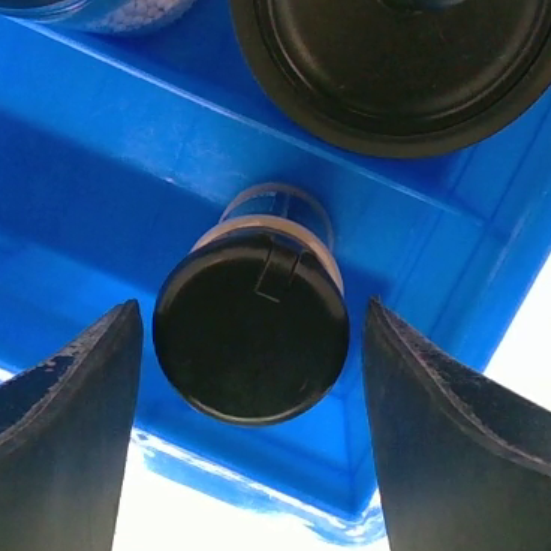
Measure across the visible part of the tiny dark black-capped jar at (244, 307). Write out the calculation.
Real size ≈ 3.9 cm
Edges: (153, 320), (343, 294)
Size in pixels = √((343 − 153)² + (320 − 294)²) = 192 px
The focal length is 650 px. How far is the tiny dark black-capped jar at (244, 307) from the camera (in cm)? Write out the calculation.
Distance from the camera = focal length × real size ÷ size in pixels = 650 × 3.9 ÷ 192 = 13.2 cm
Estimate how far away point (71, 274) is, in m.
0.239
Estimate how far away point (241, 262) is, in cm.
12.9
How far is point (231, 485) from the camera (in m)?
0.168
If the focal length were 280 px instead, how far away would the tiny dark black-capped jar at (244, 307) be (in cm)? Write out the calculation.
Distance from the camera = focal length × real size ÷ size in pixels = 280 × 3.9 ÷ 192 = 5.7 cm
